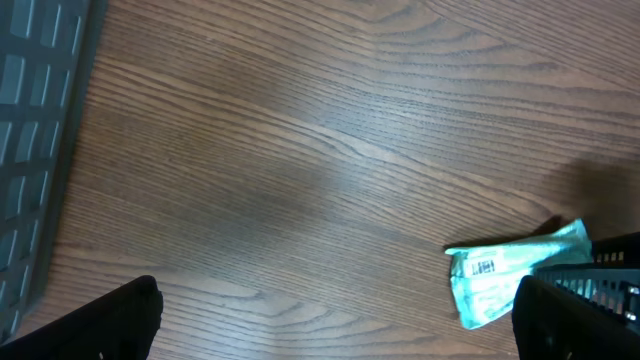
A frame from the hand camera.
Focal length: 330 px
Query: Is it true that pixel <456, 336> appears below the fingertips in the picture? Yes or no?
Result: yes
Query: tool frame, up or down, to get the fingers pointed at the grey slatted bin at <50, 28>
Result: up
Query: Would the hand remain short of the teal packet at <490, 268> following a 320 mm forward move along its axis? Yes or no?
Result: no
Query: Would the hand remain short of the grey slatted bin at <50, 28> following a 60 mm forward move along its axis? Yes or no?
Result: yes
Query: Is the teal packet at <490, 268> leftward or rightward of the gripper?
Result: right
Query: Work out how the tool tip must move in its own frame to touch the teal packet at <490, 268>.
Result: right: 16.0 cm, down: 13.6 cm and forward: 16.8 cm
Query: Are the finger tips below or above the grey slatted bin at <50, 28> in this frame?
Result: below
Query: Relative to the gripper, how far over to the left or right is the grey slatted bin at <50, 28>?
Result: left: 15.9 cm
